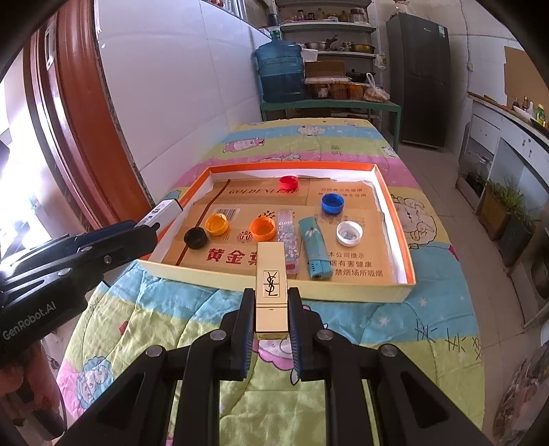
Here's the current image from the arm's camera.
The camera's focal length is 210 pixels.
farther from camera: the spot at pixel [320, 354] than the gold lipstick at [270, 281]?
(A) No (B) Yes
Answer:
A
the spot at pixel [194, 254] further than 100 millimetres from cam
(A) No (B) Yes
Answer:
B
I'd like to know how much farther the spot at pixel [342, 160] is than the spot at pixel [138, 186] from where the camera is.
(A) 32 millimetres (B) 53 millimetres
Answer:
B
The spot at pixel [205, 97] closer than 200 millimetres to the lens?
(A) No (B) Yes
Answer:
A
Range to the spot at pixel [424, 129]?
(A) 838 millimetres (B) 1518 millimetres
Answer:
B
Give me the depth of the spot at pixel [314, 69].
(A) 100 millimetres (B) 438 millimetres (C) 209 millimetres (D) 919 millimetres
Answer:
D
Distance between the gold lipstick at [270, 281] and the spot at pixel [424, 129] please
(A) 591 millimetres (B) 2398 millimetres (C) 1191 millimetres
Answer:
B
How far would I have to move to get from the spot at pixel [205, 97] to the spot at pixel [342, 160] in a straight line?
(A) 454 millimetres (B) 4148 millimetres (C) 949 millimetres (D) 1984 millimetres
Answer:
A
